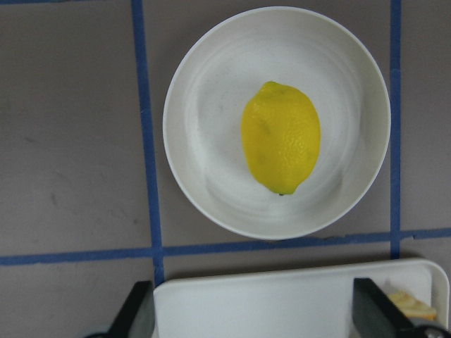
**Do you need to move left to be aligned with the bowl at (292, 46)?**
nope

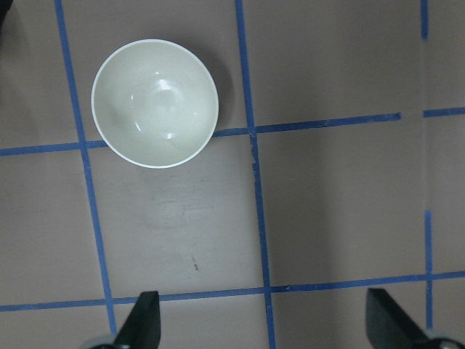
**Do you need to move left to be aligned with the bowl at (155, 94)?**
yep

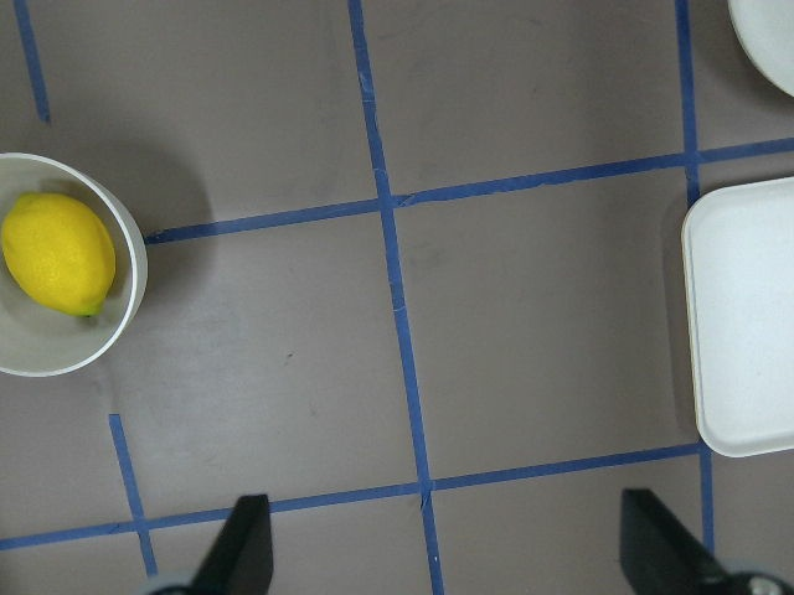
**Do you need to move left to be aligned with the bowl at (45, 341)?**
yep

